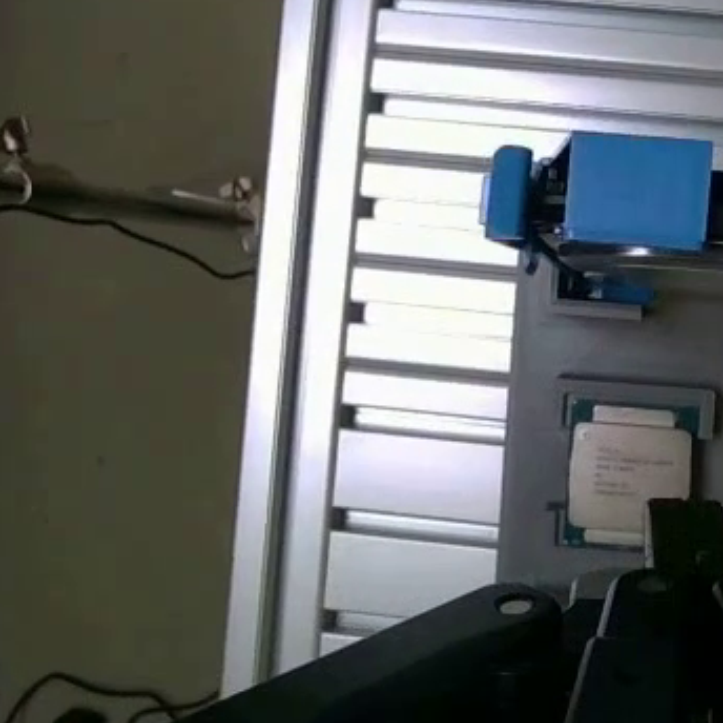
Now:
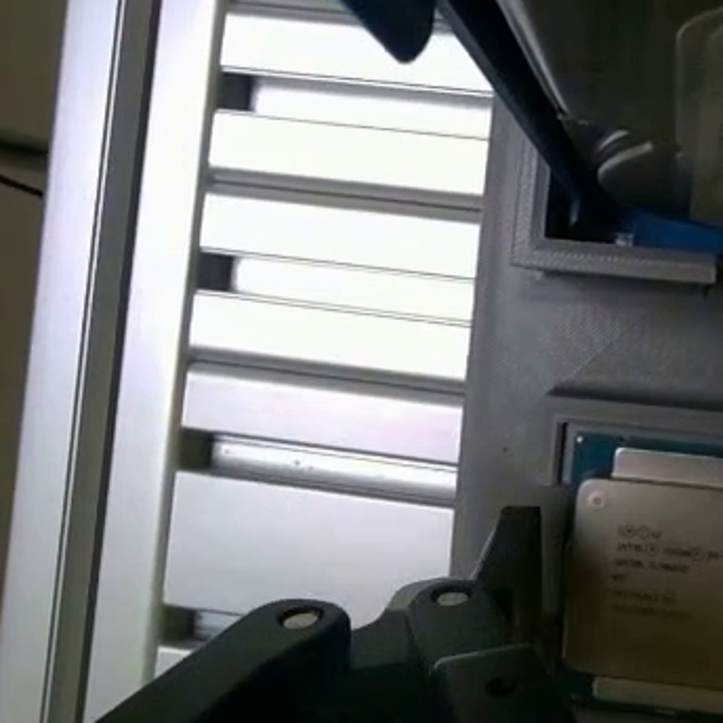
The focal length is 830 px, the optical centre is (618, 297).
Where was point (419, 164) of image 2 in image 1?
[478, 249]
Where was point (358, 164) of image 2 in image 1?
[442, 250]
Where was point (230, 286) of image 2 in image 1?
[365, 321]
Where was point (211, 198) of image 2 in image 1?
[356, 270]
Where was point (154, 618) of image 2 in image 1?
[327, 516]
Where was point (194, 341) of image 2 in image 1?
[347, 353]
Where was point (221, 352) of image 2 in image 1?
[363, 359]
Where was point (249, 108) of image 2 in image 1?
[374, 217]
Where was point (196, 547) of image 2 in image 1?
[350, 474]
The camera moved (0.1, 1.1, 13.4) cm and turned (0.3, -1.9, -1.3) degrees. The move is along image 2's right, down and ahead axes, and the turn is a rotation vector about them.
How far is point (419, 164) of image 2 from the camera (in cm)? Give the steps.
Match in image 1: (478, 249)
Lens distortion: small
Without the rotation = (478, 249) rotated by (-0.3, 1.9, 1.3) degrees = (507, 251)
Parallax in x = 507 - 419 = 88 px
Pixels from centre = 507 - 618 = -111 px
Depth = (focal length * move right - pixels from centre * move ahead) / parallax = (830 * 0.1 - (-111) * 13.4) / 88 = (83 - (-1487.4)) / 88 = 1570.4 / 88 = 17.8 cm
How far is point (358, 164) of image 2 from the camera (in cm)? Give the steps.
Match in image 1: (442, 250)
Lens distortion: small
Without the rotation = (442, 250) rotated by (-0.3, 1.9, 1.3) degrees = (472, 251)
Parallax in x = 472 - 358 = 114 px
Pixels from centre = 472 - 618 = -146 px
Depth = (focal length * move right - pixels from centre * move ahead) / parallax = (830 * 0.1 - (-146) * 13.4) / 114 = (83 - (-1956.4)) / 114 = 2039.4 / 114 = 17.9 cm
